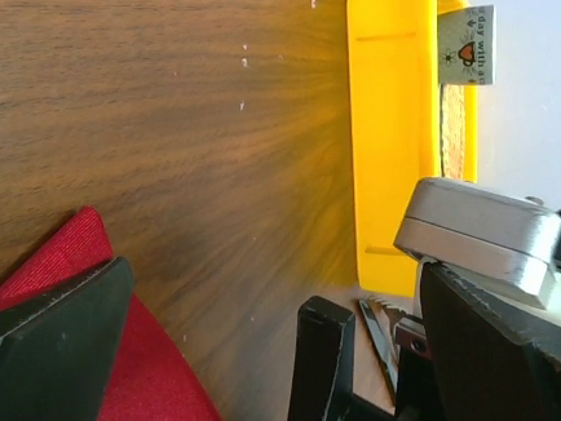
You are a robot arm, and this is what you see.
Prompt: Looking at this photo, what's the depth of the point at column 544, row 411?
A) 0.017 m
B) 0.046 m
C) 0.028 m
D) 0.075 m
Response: D

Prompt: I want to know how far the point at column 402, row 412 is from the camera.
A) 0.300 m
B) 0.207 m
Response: B

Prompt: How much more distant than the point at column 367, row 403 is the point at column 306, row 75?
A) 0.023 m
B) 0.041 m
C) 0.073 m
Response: C

